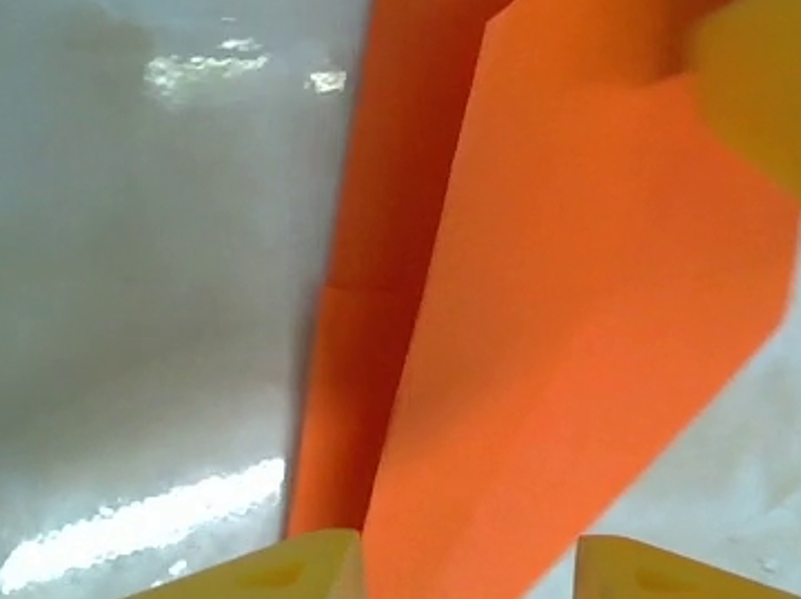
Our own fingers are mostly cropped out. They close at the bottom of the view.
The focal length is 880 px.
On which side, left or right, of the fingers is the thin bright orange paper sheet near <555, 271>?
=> Right
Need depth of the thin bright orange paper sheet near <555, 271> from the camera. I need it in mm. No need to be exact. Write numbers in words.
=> One hundred forty millimetres
